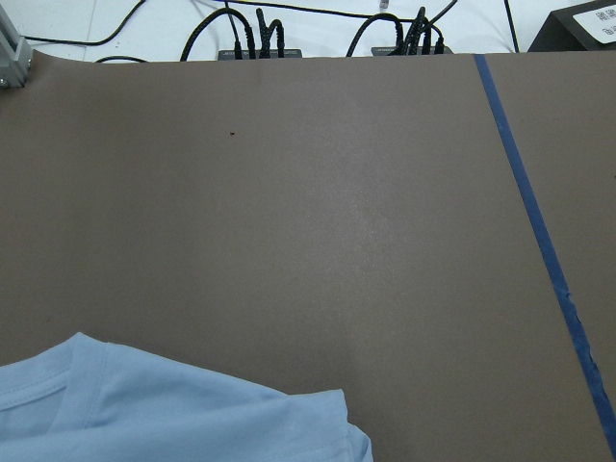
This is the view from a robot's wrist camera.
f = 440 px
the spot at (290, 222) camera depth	12.1 in.
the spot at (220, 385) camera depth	10.0 in.
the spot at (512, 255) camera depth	12.0 in.
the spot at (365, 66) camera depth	15.0 in.
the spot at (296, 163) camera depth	13.0 in.
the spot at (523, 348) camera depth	10.8 in.
